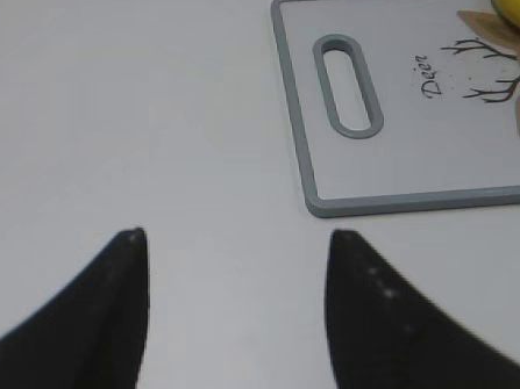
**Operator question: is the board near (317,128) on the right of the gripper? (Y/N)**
Y

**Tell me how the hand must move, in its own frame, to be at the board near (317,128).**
right by 6.3 cm, down by 8.1 cm, forward by 29.3 cm

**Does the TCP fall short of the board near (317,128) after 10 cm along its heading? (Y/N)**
Y

